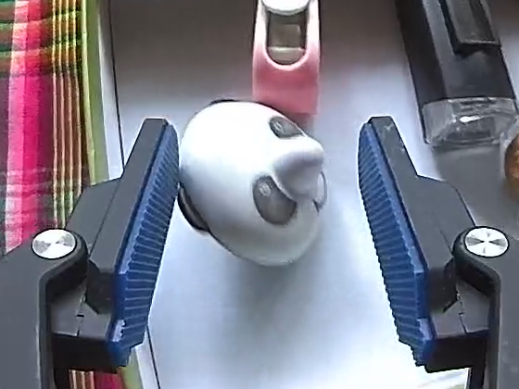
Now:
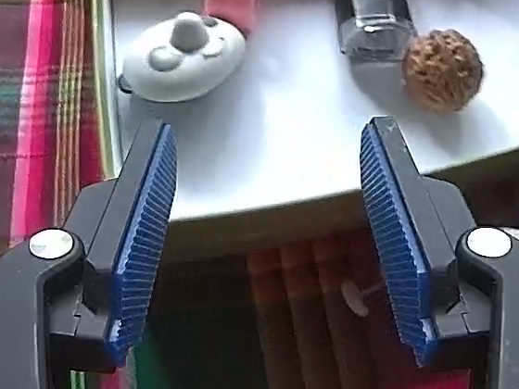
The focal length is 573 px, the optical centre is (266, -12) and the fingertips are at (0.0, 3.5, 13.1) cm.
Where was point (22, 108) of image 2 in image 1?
[8, 231]
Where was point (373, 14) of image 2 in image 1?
[469, 96]
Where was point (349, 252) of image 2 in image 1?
out of view
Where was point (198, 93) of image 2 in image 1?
[268, 257]
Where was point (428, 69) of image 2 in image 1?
out of view
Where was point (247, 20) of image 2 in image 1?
[307, 109]
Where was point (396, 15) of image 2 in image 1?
[498, 95]
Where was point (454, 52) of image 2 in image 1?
out of view
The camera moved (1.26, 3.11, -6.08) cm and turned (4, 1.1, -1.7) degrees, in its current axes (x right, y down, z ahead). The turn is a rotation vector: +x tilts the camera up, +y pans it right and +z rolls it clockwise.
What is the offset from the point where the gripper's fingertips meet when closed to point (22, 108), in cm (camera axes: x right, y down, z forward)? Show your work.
Match in image 1: (8, 231)
Lens distortion: too large to triangulate
Depth ≈ 19.3 cm
Right of the camera ≈ -8.9 cm
Down from the camera ≈ 4.4 cm
Offset = (right, down, depth) − fingertips = (-8.9, 4.4, 19.3) − (0.0, 3.5, 13.1) = (-8.9, 0.9, 6.2) cm
If I closed now, would that point be between the fingertips? no
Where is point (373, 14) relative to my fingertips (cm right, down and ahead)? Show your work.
Match in image 1: (469, 96)
Lens distortion: large, but it has little effect on this depth
Without the rotation = (469, 96) rotated by (-4, -1.1, 1.7) degrees = (456, 143)
Parallax in y = 143 − 14 = 129 px
Pixels from centre = 143 − (-12) = 155 px
Depth = (focal length × move down − pixels from centre × move ahead) ÷ parallax = (573 × 3.11 − 155 × (-6.08)) ÷ 129 = (1782.03 − (-942.4)) ÷ 129 = 2724.43 ÷ 129 = 21.1 cm
Right of the camera = (x − centre x) × depth ÷ focal length = (373 − 266) × 21.1 ÷ 573 = 3.9 cm
Down from the camera = (y − centre y) × depth ÷ focal length = (14 − (-12)) × 21.1 ÷ 573 = 1.0 cm
Offset = (right, down, depth) − fingertips = (3.9, 1.0, 21.1) − (0.0, 3.5, 13.1) = (3.9, -2.5, 8.0) cm
If I closed now, would that point be between the fingertips? no
